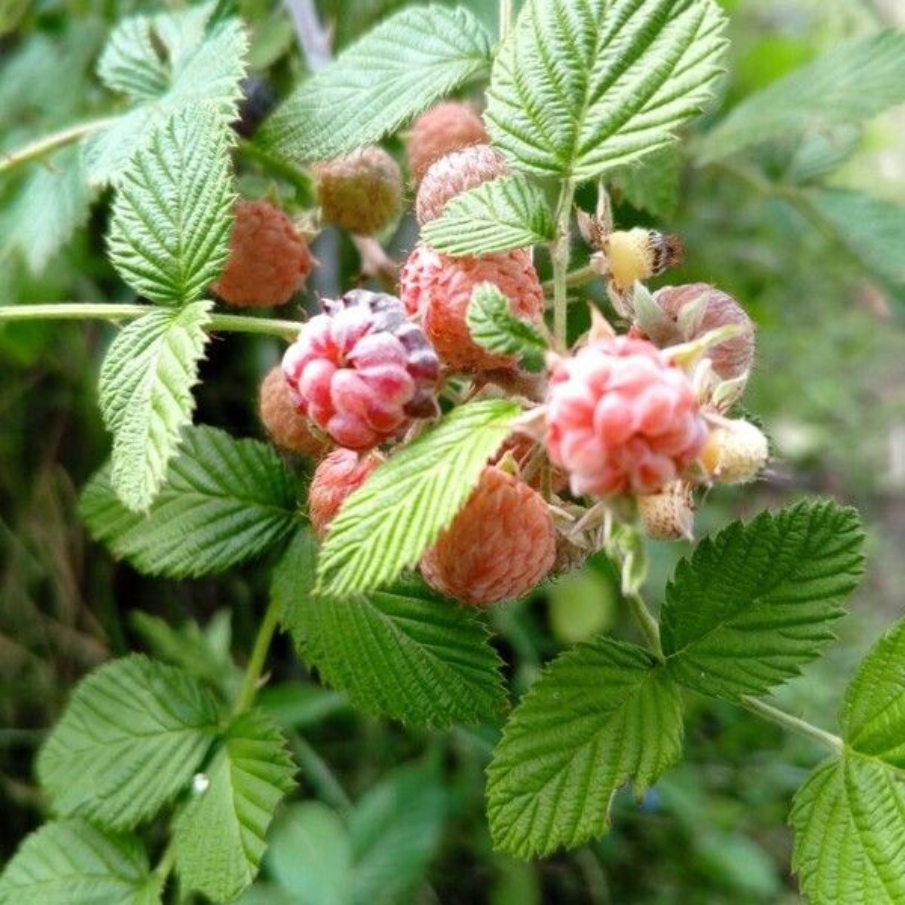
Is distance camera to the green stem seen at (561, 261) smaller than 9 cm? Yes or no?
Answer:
No.
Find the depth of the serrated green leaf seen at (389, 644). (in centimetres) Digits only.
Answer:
19
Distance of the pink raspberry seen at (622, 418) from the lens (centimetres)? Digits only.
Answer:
14
